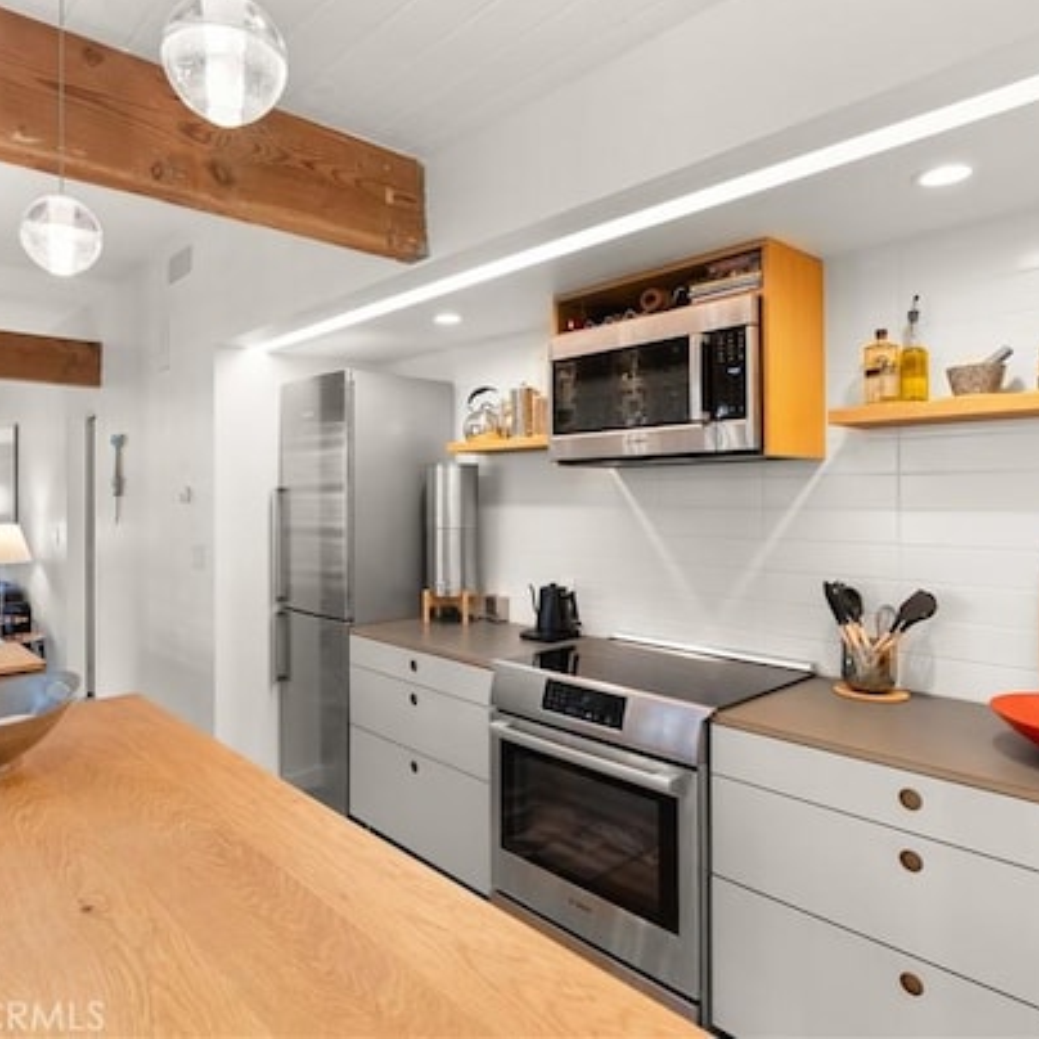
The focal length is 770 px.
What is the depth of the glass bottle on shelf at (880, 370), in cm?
206.3
